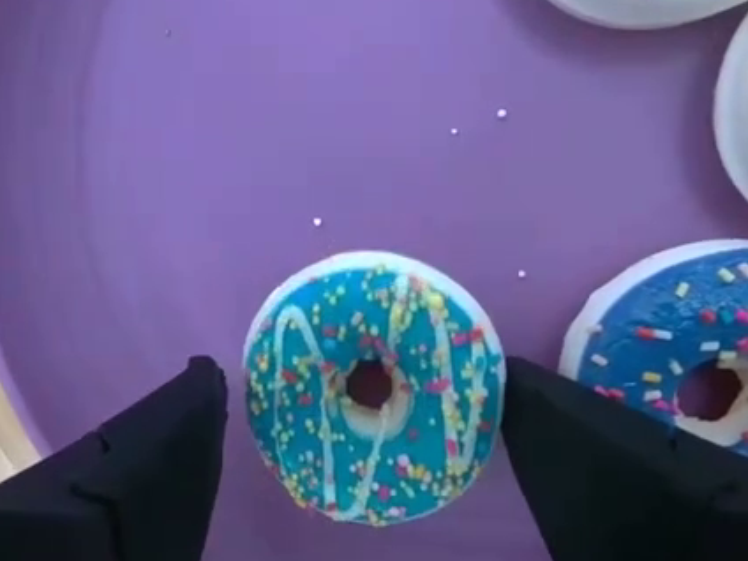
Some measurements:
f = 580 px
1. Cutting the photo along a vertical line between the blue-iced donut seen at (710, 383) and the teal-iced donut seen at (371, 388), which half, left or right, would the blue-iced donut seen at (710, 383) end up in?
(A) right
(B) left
A
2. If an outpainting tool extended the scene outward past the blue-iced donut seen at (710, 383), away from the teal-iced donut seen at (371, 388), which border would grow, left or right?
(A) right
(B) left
A
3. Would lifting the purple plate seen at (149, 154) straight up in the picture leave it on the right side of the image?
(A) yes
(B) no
B
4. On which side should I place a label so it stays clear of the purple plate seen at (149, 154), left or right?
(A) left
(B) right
B
